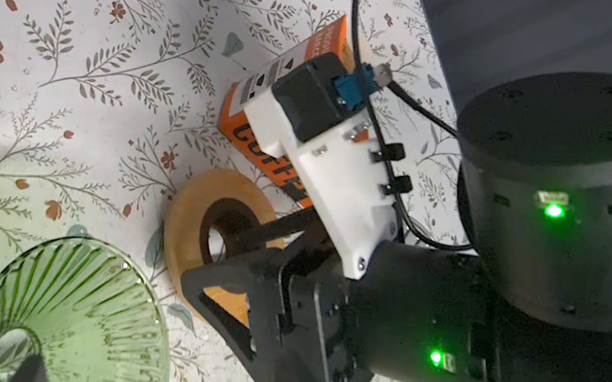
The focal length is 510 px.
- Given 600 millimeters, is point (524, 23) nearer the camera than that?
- no
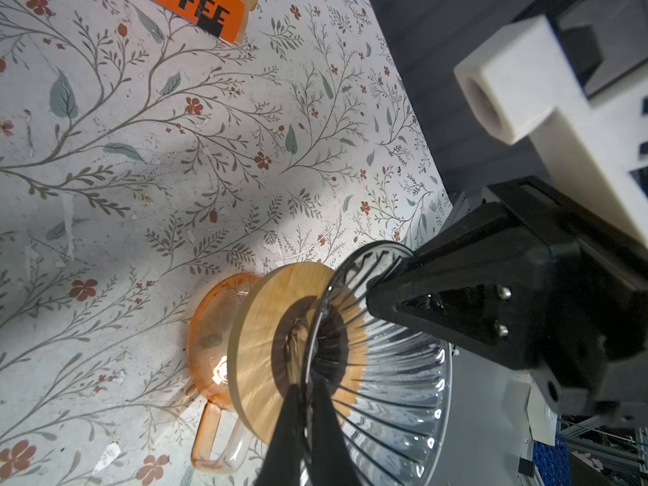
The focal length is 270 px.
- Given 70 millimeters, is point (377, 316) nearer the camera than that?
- no
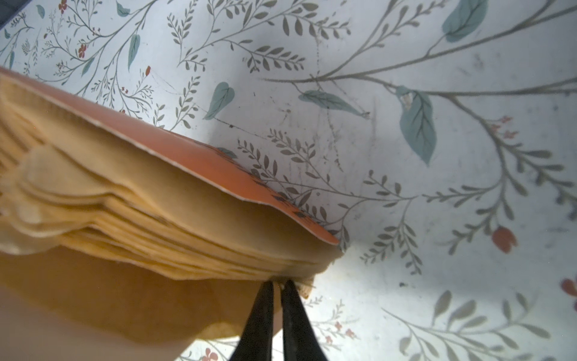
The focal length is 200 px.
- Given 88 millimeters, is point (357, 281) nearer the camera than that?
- no
